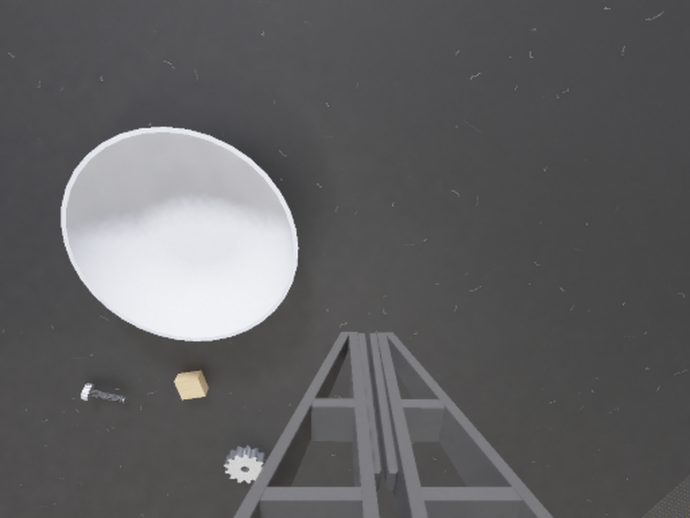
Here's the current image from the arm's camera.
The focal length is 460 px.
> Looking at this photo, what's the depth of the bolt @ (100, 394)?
41.5cm
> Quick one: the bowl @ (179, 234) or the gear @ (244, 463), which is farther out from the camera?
the gear
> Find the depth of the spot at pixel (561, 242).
36.0cm
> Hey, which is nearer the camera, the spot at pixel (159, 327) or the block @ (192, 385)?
the spot at pixel (159, 327)
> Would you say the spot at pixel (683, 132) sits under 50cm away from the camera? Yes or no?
yes
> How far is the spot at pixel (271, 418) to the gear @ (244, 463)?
5.6cm
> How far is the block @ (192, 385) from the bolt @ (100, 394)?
8.6cm
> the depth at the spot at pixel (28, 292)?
37.7cm
